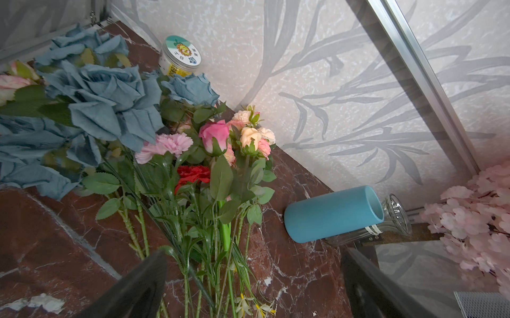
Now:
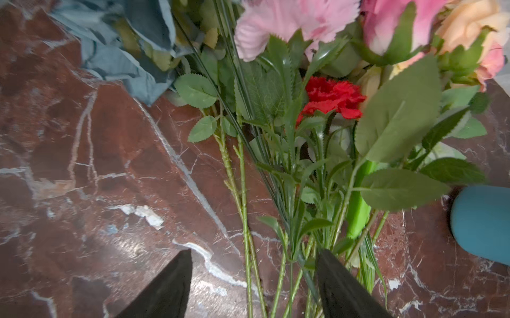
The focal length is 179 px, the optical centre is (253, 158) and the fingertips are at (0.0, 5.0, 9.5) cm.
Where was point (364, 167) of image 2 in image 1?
[217, 205]
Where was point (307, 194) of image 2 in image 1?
[193, 232]
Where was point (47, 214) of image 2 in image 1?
out of view
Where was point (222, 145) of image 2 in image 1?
[126, 217]
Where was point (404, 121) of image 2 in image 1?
[224, 180]
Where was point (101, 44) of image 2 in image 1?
[24, 164]
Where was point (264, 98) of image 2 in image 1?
[155, 180]
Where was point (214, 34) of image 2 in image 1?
[118, 150]
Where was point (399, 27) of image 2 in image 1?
[213, 143]
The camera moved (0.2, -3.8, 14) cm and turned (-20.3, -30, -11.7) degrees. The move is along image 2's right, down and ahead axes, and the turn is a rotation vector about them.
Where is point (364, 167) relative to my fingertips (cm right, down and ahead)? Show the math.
Same point in image 1: (217, 205)
Lens distortion: small
Without the rotation = (217, 205) rotated by (20.3, 30, 11.7) degrees = (311, 142)
Parallax in x = 311 − 364 = -53 px
Pixels from centre = 311 − 253 = 58 px
Depth = (focal length × move right − pixels from centre × move ahead) / parallax = (179 × 0.2 − 58 × 14) / (-53) = (35.8 − 812) / (-53) = -776.2 / (-53) = 14.6 cm
Right of the camera = (x − centre x) × depth / focal length = (364 − 253) × 14.6 / 179 = 9.1 cm
Down from the camera = (y − centre y) × depth / focal length = (167 − 158) × 14.6 / 179 = 0.7 cm
From the fingertips = (right, down, depth) − fingertips = (9.1, 0.7, 14.6) − (0.0, 5.0, 9.5) = (9.1, -4.3, 5.1) cm
If I closed now, would that point be between the fingertips? no
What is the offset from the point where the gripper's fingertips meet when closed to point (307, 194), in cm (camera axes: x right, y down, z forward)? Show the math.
Same point in image 1: (193, 232)
Lens distortion: small, but non-square pixels can throw off triangulation
Estimated depth ≈ 17.9 cm
Right of the camera ≈ 5.4 cm
Down from the camera ≈ 3.4 cm
From the fingertips = (right, down, depth) − fingertips = (5.4, 3.4, 17.9) − (0.0, 5.0, 9.5) = (5.4, -1.6, 8.4) cm
If I closed now, would that point be between the fingertips? no
